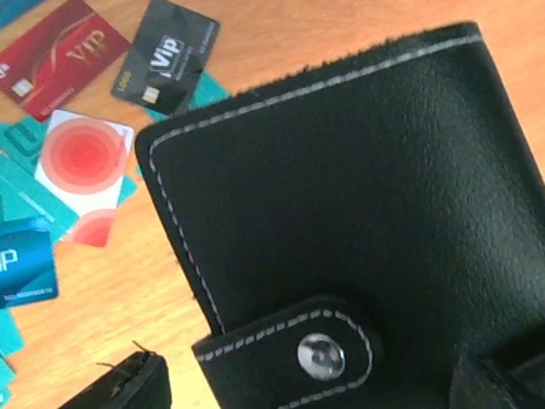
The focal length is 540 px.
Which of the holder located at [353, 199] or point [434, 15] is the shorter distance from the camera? the holder located at [353, 199]
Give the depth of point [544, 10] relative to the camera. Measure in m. 0.483 m
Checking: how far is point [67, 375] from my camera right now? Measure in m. 0.346 m
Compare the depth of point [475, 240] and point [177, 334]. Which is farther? point [177, 334]
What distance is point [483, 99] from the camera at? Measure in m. 0.089 m
